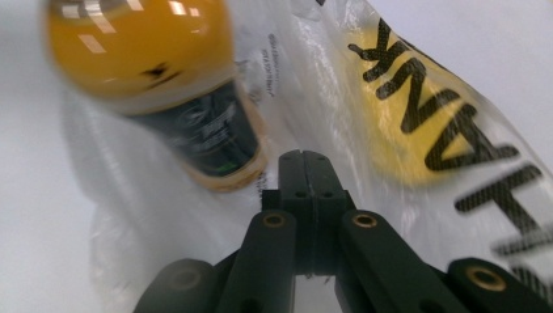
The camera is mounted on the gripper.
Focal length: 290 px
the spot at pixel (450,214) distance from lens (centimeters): 17
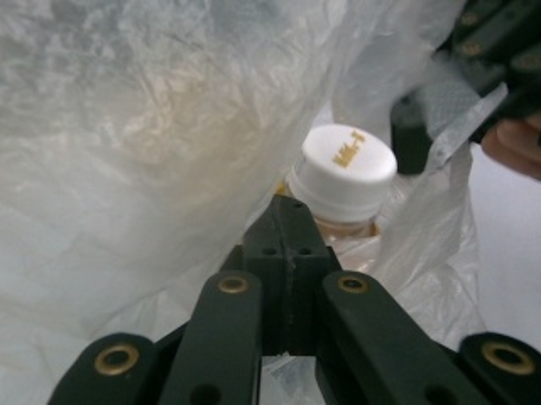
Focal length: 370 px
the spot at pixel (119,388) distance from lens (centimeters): 5
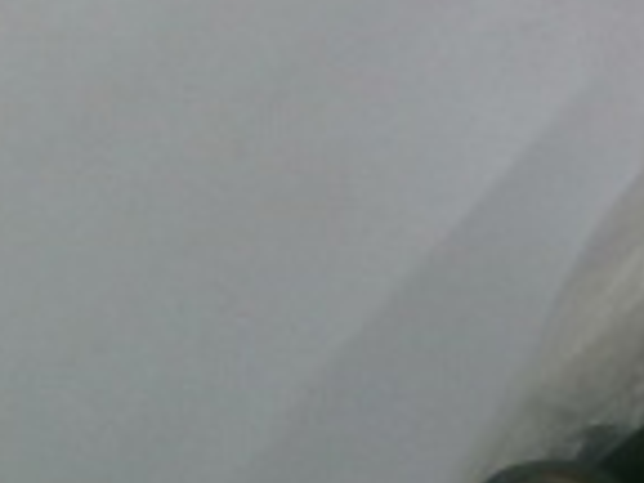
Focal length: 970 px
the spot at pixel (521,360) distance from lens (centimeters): 11
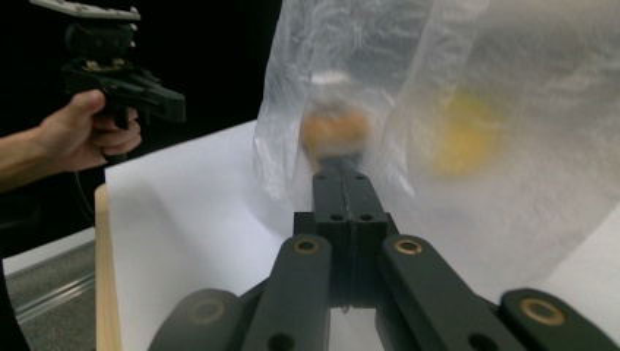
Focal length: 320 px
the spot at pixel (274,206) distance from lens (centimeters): 39
